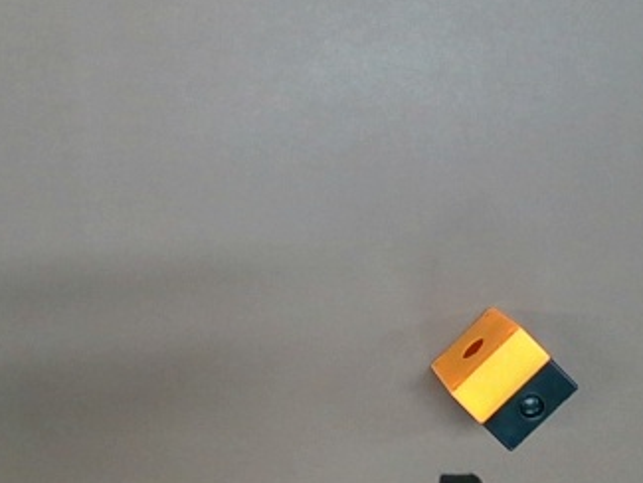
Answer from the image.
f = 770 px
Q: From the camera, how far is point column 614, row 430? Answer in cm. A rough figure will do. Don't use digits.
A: Sixty-seven centimetres
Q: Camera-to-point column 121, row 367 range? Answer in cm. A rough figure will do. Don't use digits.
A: Sixty-three centimetres
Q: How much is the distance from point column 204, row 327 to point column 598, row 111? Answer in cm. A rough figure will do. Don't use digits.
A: Thirty-seven centimetres
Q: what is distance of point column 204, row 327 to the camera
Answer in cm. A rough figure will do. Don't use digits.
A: Sixty-three centimetres
